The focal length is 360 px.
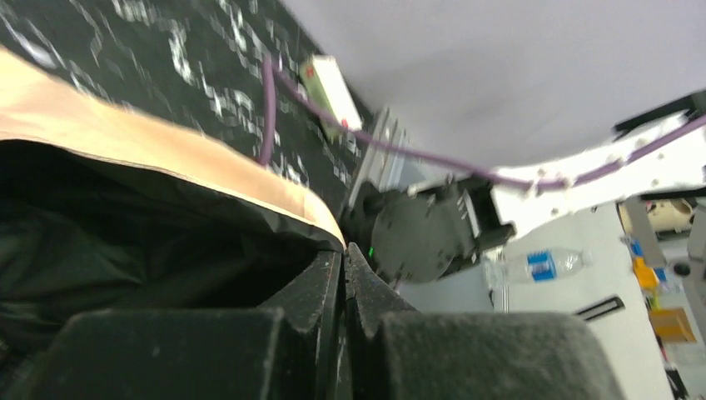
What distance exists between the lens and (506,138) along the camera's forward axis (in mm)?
678

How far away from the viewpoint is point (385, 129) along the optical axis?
679 millimetres

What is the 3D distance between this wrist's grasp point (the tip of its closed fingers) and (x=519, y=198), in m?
0.213

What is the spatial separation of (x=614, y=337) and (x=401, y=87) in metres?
2.163

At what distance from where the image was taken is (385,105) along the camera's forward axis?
26.80 inches

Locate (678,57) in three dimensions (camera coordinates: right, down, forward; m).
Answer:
(0.476, -0.210, 0.511)

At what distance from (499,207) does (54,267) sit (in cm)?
30.6

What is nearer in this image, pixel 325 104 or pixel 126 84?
pixel 126 84

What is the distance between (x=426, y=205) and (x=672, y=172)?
229mm

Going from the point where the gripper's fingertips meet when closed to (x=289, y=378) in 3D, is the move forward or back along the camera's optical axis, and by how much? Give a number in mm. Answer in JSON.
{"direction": "back", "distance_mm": 108}

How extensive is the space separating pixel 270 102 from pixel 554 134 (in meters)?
0.509

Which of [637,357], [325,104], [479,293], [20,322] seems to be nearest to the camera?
[20,322]

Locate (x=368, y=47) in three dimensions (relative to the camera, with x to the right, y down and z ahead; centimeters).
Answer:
(3.7, -26.2, 60.1)

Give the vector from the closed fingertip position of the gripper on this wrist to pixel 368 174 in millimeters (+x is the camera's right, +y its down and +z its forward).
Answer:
(38, -65, 445)

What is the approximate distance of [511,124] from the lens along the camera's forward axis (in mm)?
653

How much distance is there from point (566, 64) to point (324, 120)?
385mm

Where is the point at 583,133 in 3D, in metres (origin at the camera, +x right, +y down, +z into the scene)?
(0.421, -0.124, 0.634)

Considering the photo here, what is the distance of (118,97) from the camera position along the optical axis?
325 mm

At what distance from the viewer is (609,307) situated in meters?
1.981

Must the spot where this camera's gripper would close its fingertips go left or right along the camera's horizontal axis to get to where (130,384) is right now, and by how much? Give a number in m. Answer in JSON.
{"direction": "left", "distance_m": 0.016}

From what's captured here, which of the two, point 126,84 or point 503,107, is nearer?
point 126,84

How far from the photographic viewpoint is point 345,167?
55.4 centimetres

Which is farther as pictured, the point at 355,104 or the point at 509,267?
the point at 509,267

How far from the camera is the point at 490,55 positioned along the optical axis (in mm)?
568

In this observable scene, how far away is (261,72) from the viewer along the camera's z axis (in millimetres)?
475

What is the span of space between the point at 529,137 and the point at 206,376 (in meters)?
0.738

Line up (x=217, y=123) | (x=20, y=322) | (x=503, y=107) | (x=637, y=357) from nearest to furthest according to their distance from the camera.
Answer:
(x=20, y=322) < (x=217, y=123) < (x=503, y=107) < (x=637, y=357)
